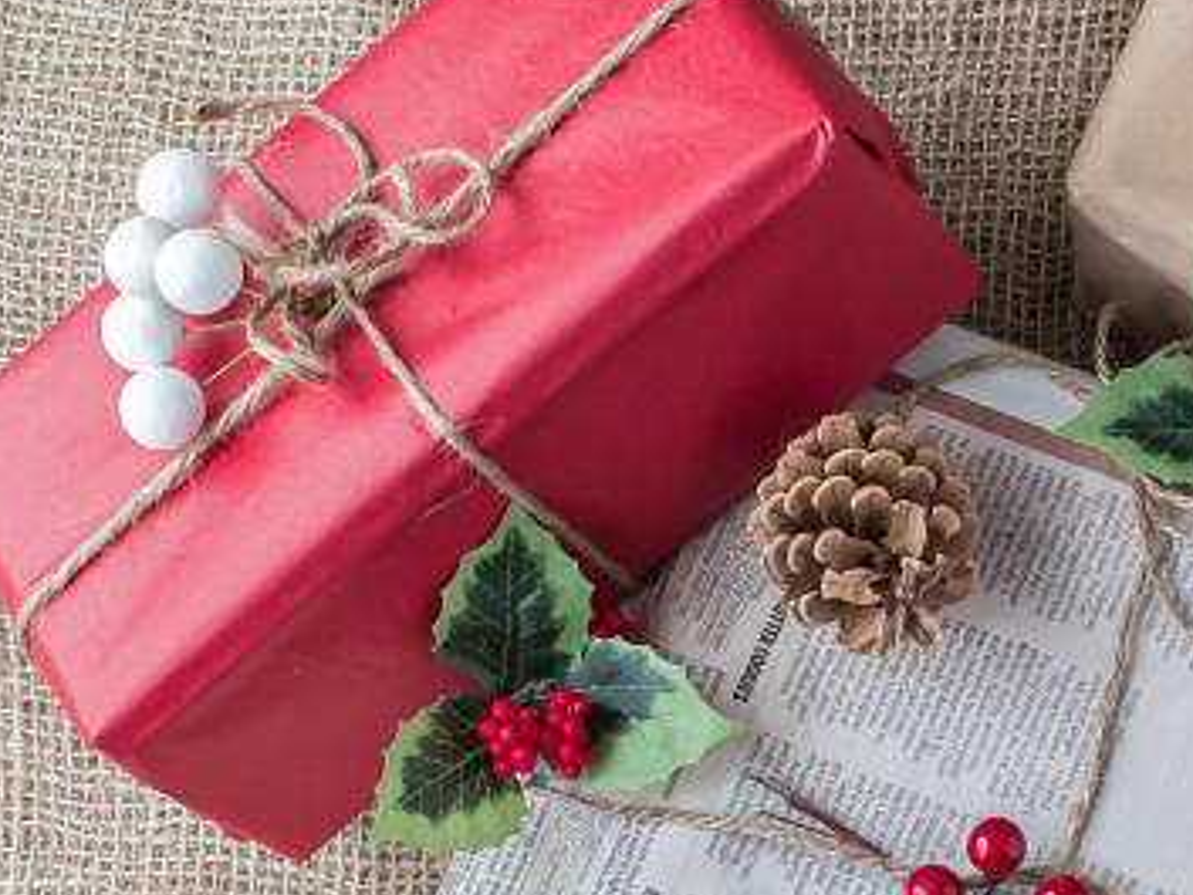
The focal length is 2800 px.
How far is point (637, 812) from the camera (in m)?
0.69
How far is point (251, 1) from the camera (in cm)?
79.6
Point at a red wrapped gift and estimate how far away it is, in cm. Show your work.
Location: (501, 325)
Edges: (65, 700), (816, 52)
Apparent size = √((816 - 65)² + (700 - 52)²) = 992 px
Physical size ≈ 23.2 cm
Distance = focal length × physical size / apparent size = 2800 × 23.2 / 992 = 65.5 cm
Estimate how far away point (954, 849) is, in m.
0.69
